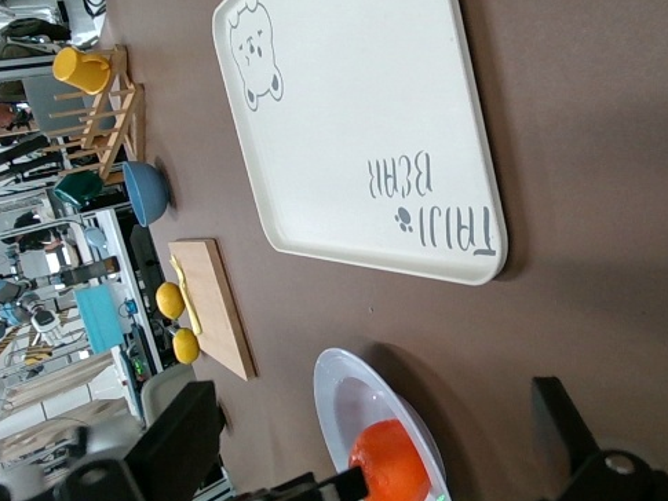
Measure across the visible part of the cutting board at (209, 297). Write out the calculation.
True span ~ 24.5 cm
Edges: (191, 240), (233, 372)
Apparent span = sqrt((233 - 191)**2 + (372 - 240)**2) = 139 px
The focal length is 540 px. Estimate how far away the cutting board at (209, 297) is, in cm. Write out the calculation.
Distance from the camera = focal length * true span / apparent span = 540 * 24.5 / 139 = 95.2 cm
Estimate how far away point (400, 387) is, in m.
0.472
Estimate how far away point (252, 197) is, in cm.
65.9
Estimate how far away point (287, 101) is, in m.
0.497
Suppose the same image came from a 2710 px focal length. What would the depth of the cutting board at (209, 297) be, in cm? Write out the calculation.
Distance from the camera = focal length * true span / apparent span = 2710 * 24.5 / 139 = 477.7 cm
